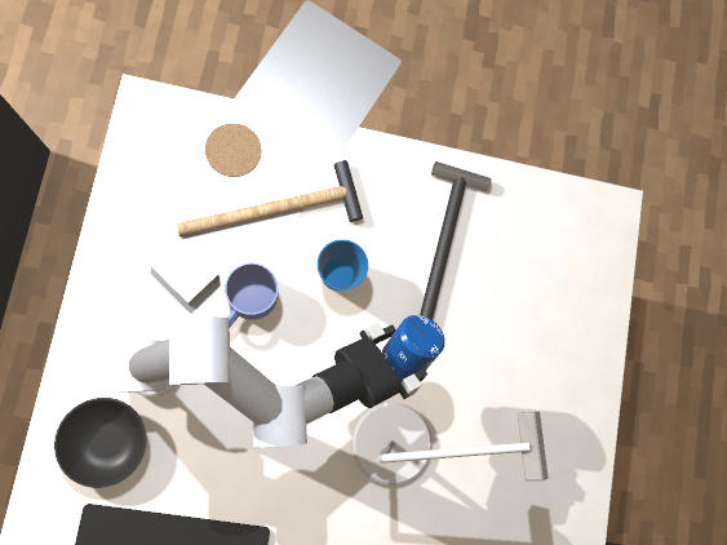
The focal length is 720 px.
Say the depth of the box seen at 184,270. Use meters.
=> roughly 1.23 m
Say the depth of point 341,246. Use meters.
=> roughly 1.24 m
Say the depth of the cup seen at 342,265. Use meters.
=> roughly 1.31 m
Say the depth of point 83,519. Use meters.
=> roughly 1.17 m
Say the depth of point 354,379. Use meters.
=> roughly 0.99 m
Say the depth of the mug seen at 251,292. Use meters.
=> roughly 1.28 m
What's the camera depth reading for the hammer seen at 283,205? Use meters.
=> roughly 1.29 m
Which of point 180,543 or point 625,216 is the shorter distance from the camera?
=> point 180,543
